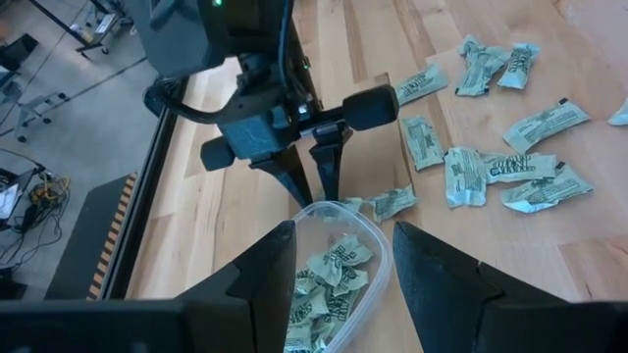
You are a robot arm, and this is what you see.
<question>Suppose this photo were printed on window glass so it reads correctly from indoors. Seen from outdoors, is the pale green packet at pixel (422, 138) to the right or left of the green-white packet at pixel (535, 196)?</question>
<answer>right</answer>
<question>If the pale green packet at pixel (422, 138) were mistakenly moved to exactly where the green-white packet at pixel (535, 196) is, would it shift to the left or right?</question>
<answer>right</answer>
